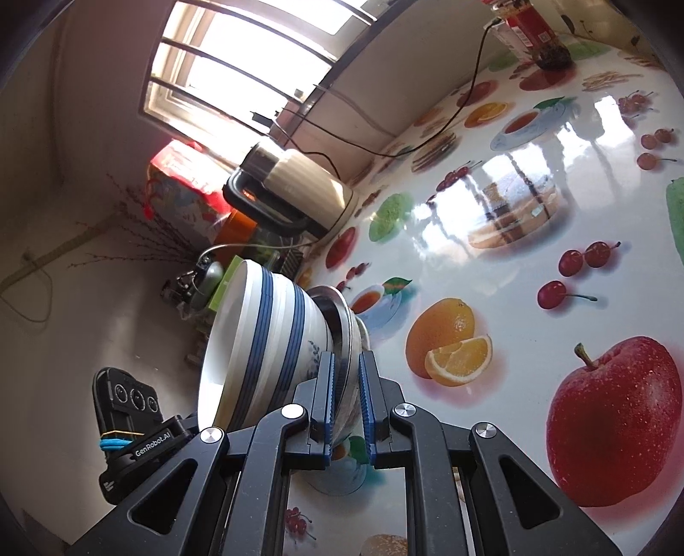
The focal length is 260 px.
1. I'd like to know which is nearer the camera: pixel column 445, row 197 or pixel column 315, row 406. Use a full sentence.
In the depth comparison of pixel column 445, row 197 and pixel column 315, row 406, the closer one is pixel column 315, row 406.
2. Depth-wise, which is further back, pixel column 303, row 156 or pixel column 462, row 255? Use a full sentence.
When pixel column 303, row 156 and pixel column 462, row 255 are compared by camera distance, the farther is pixel column 303, row 156.
3. Tell me how far into the scene pixel column 278, row 182 sits, measured from the camera. Round it. Use a full sentence.
From where the picture was taken, pixel column 278, row 182 is about 45 cm away.
